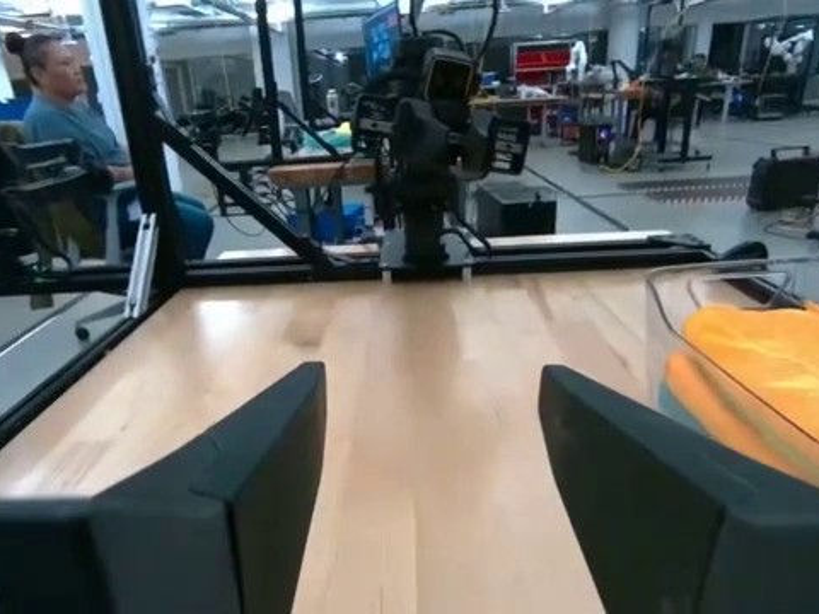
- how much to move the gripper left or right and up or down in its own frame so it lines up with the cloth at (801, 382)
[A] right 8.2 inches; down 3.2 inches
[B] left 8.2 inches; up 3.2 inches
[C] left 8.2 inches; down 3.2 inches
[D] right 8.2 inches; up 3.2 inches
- [A] right 8.2 inches; down 3.2 inches
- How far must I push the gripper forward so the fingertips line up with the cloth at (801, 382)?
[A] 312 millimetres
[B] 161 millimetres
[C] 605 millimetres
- [B] 161 millimetres
